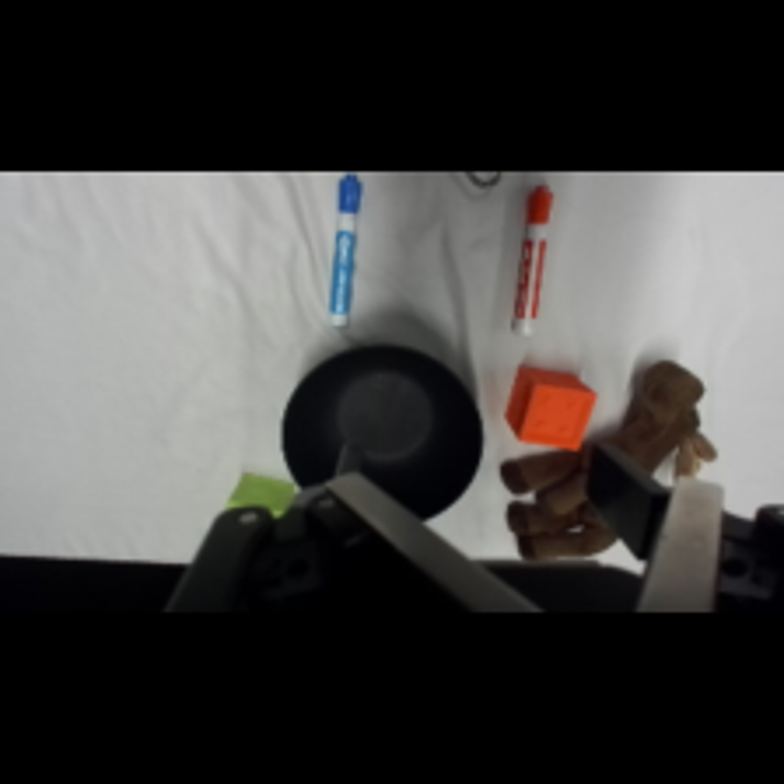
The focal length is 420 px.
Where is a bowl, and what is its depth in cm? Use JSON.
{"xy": [383, 425], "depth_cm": 42.1}
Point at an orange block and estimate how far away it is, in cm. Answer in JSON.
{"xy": [551, 407], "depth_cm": 36.9}
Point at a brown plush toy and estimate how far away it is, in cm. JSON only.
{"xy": [565, 495], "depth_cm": 42.0}
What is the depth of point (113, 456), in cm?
43.8
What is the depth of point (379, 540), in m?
0.089
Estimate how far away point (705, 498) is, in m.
0.102
